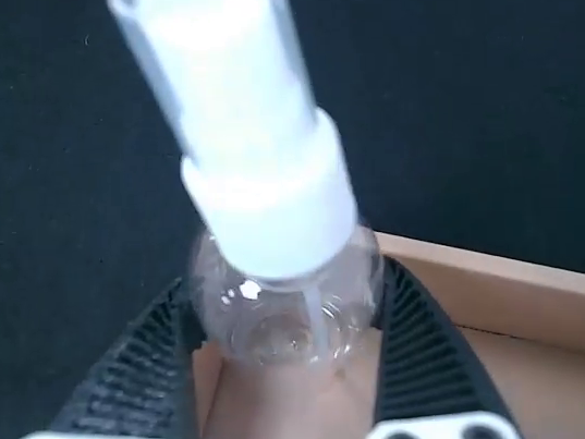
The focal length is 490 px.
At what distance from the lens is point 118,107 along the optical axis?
22.6cm

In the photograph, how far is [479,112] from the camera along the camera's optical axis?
0.213m

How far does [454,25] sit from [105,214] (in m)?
0.179

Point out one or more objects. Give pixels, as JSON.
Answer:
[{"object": "clear bottle", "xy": [281, 301]}]

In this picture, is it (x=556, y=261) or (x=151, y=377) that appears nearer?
(x=151, y=377)

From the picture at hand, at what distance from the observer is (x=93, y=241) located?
20.1 cm

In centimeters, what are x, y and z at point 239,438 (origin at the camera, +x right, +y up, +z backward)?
(-1.8, -7.6, -17.2)

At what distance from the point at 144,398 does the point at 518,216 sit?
0.162 meters

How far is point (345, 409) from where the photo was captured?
0.173 m

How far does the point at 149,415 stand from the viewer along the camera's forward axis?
3.49 inches

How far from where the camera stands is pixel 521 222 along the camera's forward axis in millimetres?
196

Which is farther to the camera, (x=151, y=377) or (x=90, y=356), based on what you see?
(x=90, y=356)

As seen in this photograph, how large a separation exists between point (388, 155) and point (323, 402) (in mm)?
104

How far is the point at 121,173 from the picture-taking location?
0.696 feet

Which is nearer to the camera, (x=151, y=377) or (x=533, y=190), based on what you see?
(x=151, y=377)

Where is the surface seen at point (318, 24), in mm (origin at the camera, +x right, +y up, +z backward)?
(13, 94, -240)

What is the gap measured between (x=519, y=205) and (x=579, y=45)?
0.086 m

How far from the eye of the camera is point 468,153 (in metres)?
0.208
